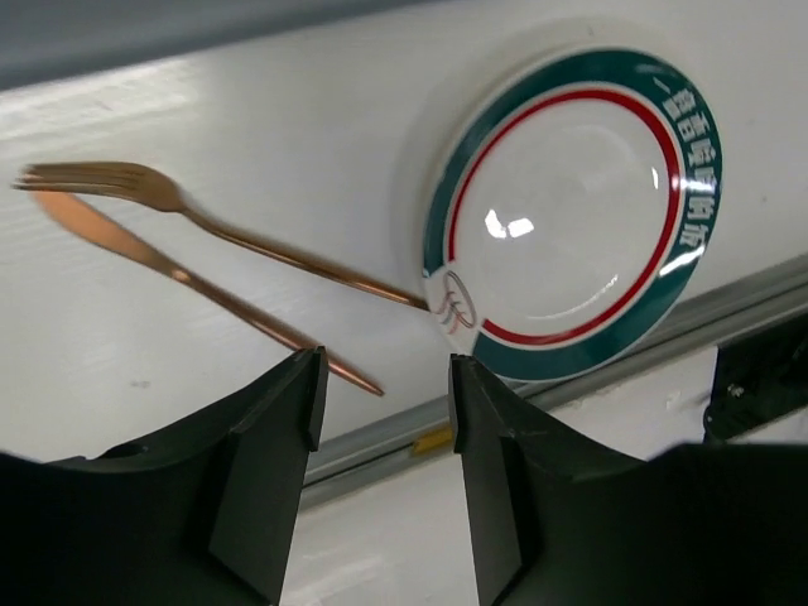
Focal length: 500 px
Does the plate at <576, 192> appear on the right-hand side relative to the gripper? Yes or no? yes
Report the distance the copper fork at <139, 183> lies ahead of the fingertips along the gripper's heading. 10.4cm
Relative to the gripper, is the copper fork at <139, 183> on the left? Yes or no? yes
How far in front of the end effector tip, along its axis, is the plate? 16.4cm
